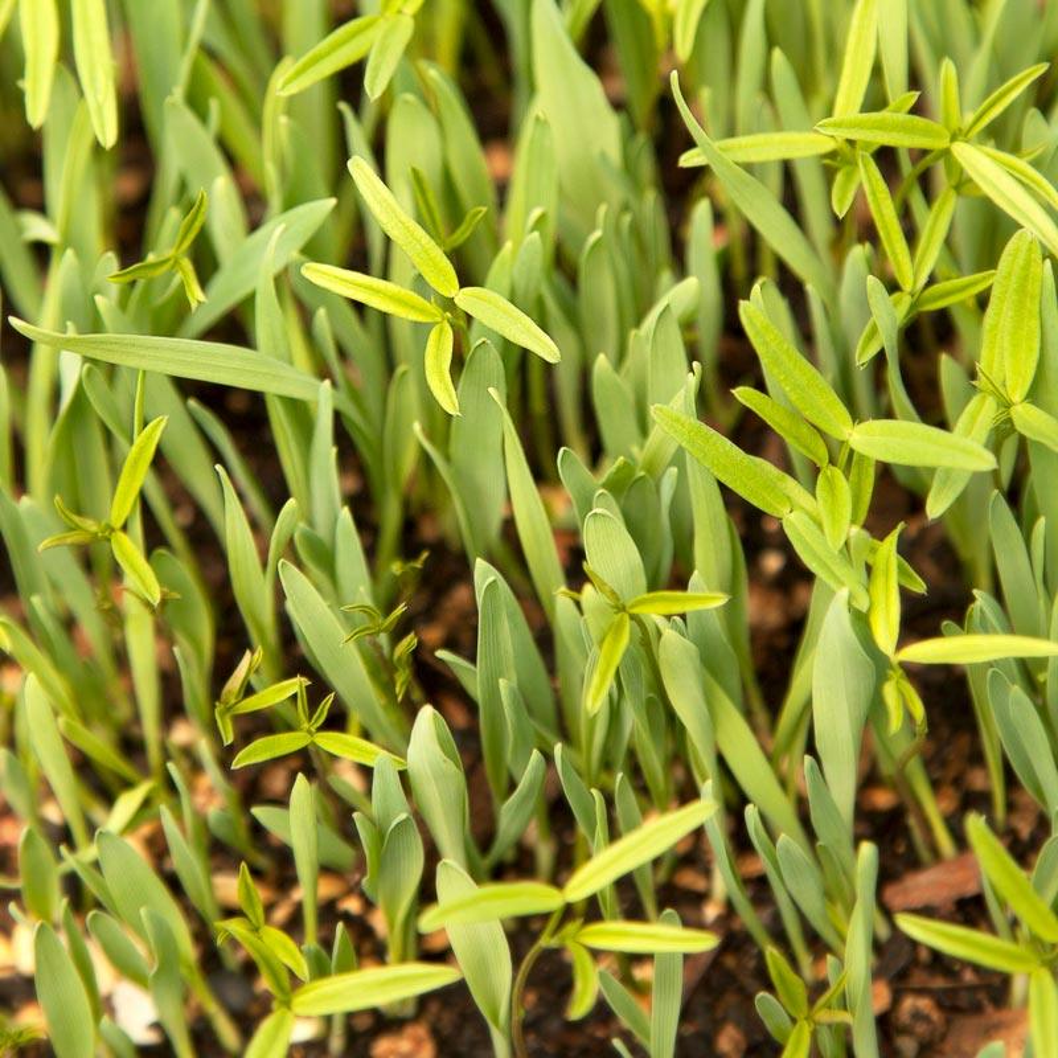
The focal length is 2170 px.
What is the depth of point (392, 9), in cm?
30.6
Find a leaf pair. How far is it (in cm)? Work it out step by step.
Position in the image: (578, 881)
Opposite edges: (422, 931), (713, 810)
Apparent size = sqrt((713 - 422)^2 + (931 - 810)^2) = 315 px
True size: about 3.7 cm
Distance = focal length * true size / apparent size = 2170 * 3.7 / 315 = 25.5 cm
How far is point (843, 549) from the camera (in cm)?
27.8
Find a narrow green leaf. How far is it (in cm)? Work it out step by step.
Position in the image: (184, 360)
Opposite edges: (12, 325), (319, 384)
Apparent size = sqrt((319 - 12)^2 + (384 - 325)^2) = 313 px
True size: about 4.2 cm
Distance = focal length * true size / apparent size = 2170 * 4.2 / 313 = 29.1 cm
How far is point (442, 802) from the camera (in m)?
0.28
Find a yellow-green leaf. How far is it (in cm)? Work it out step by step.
Position in the image: (404, 230)
Opposite edges: (349, 162), (454, 295)
Apparent size = sqrt((454 - 349)^2 + (295 - 162)^2) = 169 px
True size: about 2.2 cm
Distance = focal length * true size / apparent size = 2170 * 2.2 / 169 = 28.2 cm
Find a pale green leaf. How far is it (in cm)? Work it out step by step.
Position in the image: (369, 988)
Opposite edges: (291, 1004), (458, 971)
Apparent size = sqrt((458 - 291)^2 + (1004 - 971)^2) = 170 px
True size: about 2.1 cm
Distance = focal length * true size / apparent size = 2170 * 2.1 / 170 = 26.8 cm
